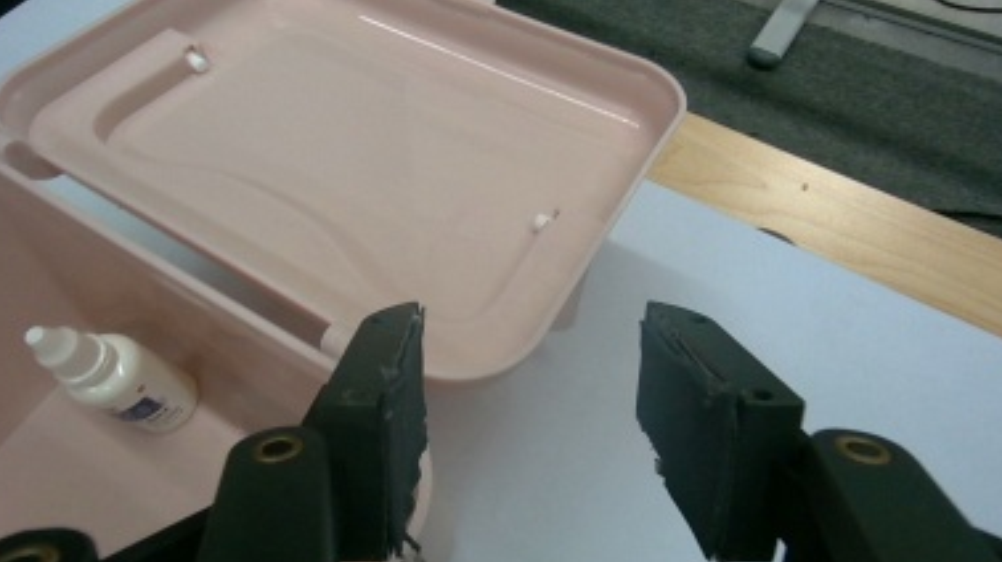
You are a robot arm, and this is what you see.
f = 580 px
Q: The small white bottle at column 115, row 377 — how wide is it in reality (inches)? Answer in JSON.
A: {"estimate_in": 1.1}
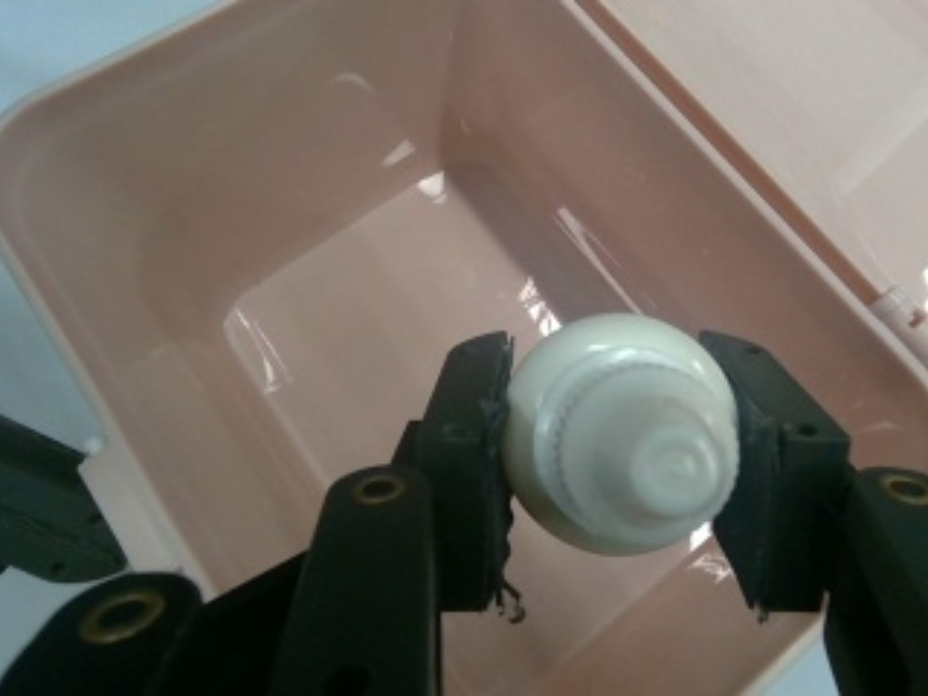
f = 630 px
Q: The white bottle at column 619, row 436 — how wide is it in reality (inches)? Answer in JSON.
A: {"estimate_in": 1.2}
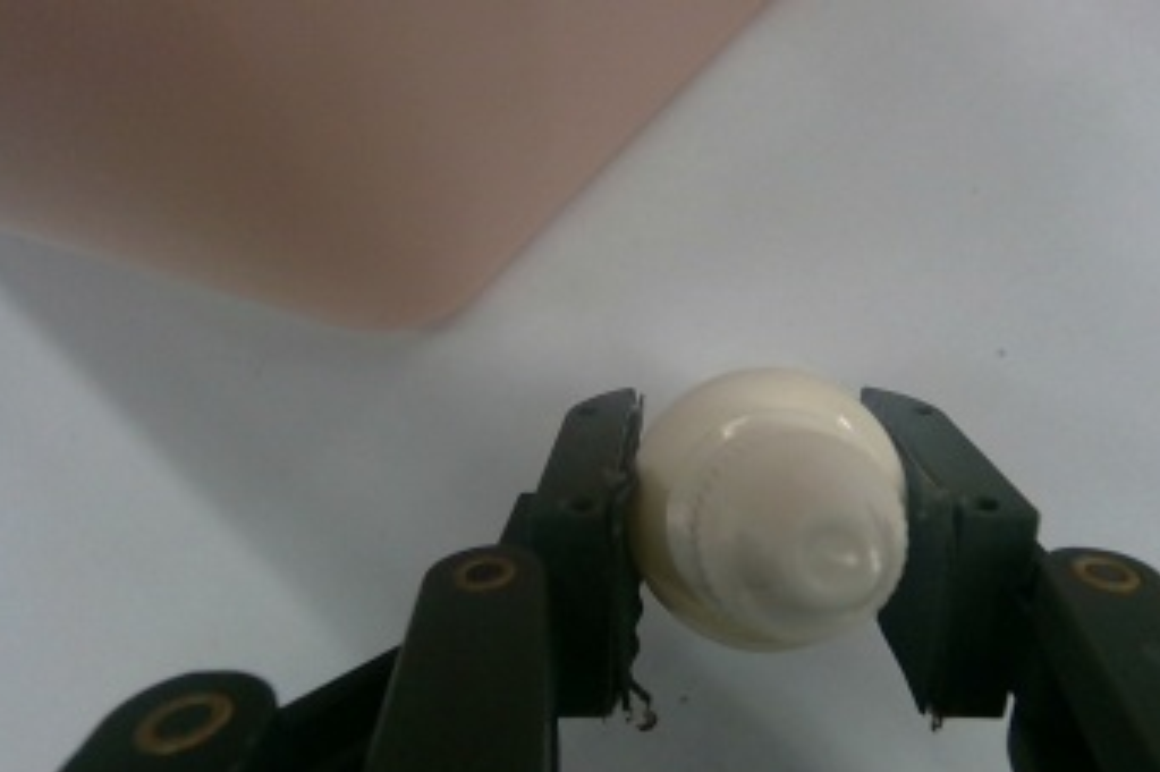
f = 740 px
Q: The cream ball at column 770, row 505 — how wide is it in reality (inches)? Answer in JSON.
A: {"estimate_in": 1.1}
